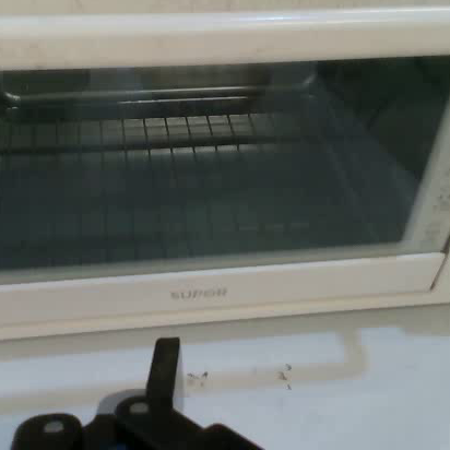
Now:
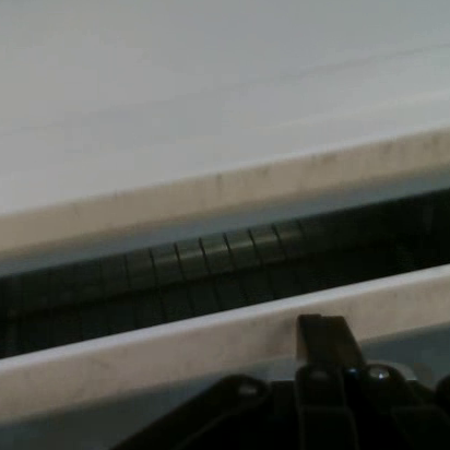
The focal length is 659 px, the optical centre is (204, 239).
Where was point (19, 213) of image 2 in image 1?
out of view
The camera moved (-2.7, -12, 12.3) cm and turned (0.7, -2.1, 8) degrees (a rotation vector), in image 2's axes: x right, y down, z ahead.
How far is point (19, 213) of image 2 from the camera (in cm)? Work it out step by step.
Same point in image 1: out of view, so can't triangulate
Estimated depth ≈ 21.7 cm
